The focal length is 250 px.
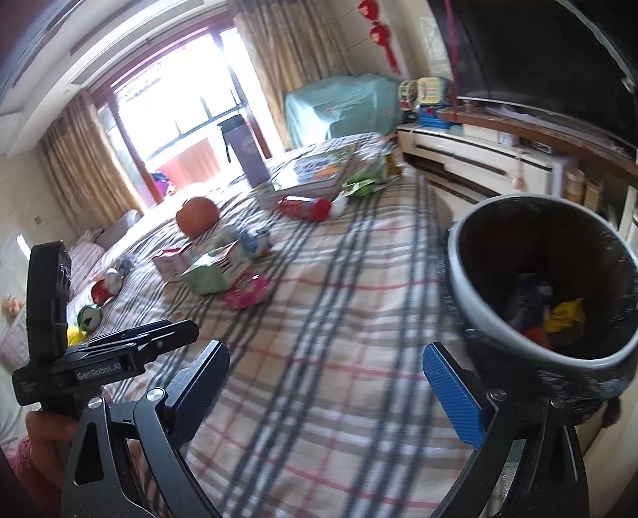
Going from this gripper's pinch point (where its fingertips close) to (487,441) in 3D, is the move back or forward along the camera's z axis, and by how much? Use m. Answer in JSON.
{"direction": "back", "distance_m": 0.086}

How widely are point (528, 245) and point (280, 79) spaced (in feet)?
8.52

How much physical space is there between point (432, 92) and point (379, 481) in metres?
1.71

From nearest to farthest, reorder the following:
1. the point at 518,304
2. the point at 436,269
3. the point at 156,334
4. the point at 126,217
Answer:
the point at 156,334
the point at 436,269
the point at 518,304
the point at 126,217

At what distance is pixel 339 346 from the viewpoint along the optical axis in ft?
0.57

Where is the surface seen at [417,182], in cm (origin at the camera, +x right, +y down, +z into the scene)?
(14.2, -13.9, 33.7)

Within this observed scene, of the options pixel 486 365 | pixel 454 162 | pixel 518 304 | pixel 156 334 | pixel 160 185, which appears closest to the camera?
pixel 486 365

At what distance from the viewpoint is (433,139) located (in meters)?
1.21

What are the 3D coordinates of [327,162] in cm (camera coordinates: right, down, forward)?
(0.8, -21.6, 44.3)

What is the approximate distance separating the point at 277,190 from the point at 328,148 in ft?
0.89

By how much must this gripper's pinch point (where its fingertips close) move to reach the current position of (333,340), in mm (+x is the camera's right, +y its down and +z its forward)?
(6, 14, 50)

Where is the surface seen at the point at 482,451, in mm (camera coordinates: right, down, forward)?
(41, 46, 41)

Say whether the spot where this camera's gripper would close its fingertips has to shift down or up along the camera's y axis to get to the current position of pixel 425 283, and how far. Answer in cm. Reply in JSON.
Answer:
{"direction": "up", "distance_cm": 2.9}

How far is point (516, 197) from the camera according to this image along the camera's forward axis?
19.4 centimetres

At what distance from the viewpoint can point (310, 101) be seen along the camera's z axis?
170.3cm

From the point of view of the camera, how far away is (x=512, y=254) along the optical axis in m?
0.22

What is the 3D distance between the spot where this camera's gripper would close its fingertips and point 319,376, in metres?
0.05

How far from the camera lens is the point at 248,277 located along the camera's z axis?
9.76 inches

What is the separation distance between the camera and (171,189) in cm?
296.8

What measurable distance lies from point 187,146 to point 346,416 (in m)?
4.20

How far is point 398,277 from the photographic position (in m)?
0.20

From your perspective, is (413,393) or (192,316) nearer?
(413,393)

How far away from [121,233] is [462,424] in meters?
2.83

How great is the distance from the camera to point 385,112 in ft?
4.75

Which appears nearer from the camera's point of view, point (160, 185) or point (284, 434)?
point (284, 434)

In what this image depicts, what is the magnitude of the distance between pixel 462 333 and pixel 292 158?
0.64 metres

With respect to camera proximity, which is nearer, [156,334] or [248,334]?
[156,334]
